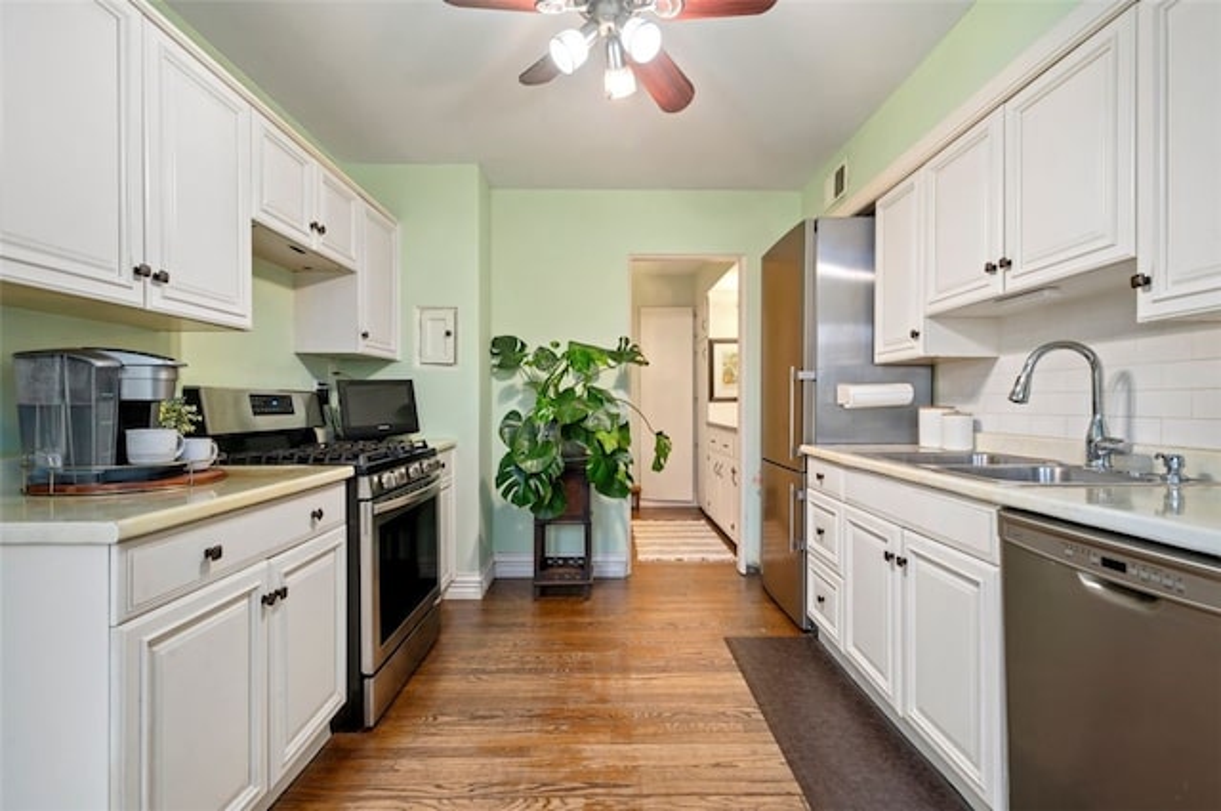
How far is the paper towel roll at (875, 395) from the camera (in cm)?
240.6
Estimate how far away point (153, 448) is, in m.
1.338
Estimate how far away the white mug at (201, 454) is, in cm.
148.2
